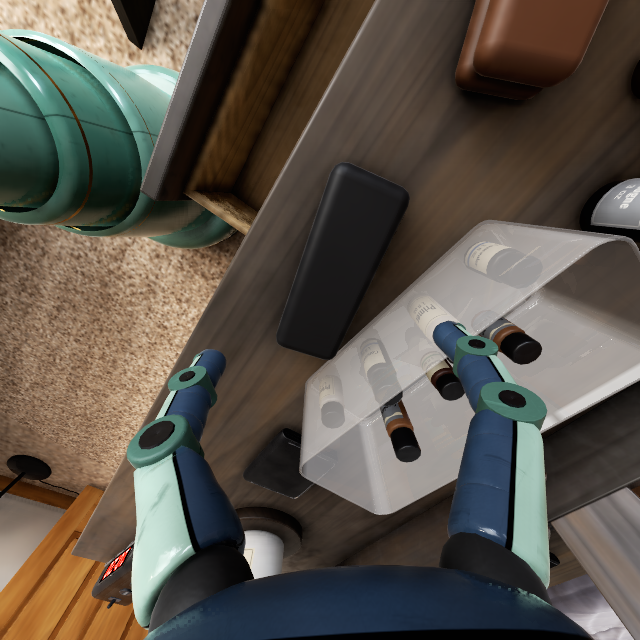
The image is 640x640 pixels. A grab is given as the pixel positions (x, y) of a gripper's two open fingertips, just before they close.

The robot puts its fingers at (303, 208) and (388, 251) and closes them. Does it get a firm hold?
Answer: Yes

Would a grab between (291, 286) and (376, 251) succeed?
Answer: No

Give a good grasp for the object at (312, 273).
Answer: [[288, 253], [373, 284]]

